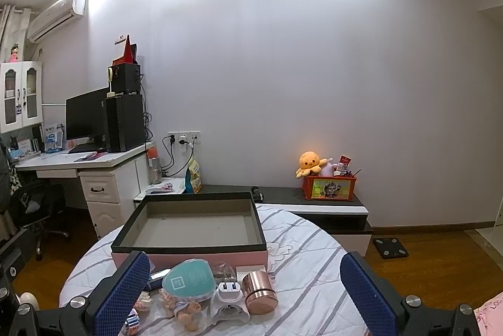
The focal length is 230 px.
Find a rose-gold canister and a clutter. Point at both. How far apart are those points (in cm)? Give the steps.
Rose-gold canister: at (261, 297), depth ≈ 28.4 cm
Clutter: at (310, 161), depth ≈ 135.7 cm
Difference in the image plane ≈ 50.0 cm
Depth difference = 135.7 - 28.4 = 107.3 cm
Total distance = sqrt(difference in the image plane^2 + depth difference^2) = sqrt(50.0^2 + 107.3^2) = 118.4 cm
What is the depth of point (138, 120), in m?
1.388
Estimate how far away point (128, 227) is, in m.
0.428
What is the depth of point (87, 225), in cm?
177.3
